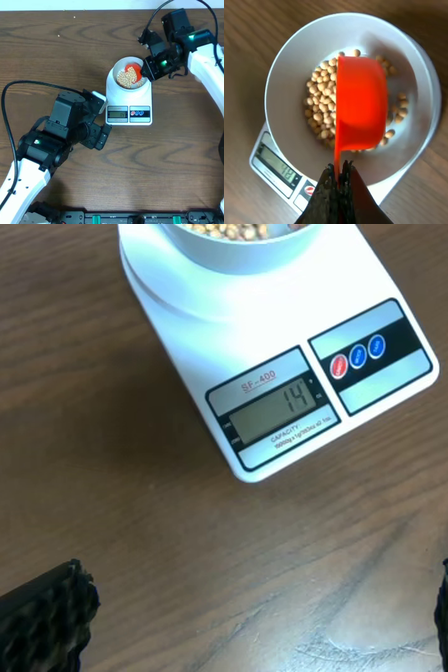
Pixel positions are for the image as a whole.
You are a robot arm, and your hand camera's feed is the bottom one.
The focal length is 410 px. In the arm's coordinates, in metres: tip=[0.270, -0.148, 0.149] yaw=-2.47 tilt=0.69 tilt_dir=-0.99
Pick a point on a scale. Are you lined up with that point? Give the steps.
Scale: at (279, 387)
Spot straight below the gripper: (248, 561)
Error right in the image ≈ 0.016 m
Error up in the image ≈ 0.104 m
Image right, in the arm's axes = (cos(yaw), sin(yaw)) = (cos(-2.47), sin(-2.47)) = (-0.783, -0.622)
Image up, in the arm's axes = (-sin(yaw), cos(yaw)) = (0.622, -0.783)
Move = error right * image right + error up * image up = 0.016 * (-0.783, -0.622) + 0.104 * (0.622, -0.783) = (0.052, -0.091) m
New position = tip + move = (0.270, -0.148) + (0.052, -0.091) = (0.322, -0.239) m
Length of the move = sqrt(0.052^2 + (-0.091)^2) = 0.105 m
Lined up (within 0.02 m)? 0.105 >= 0.02, so no
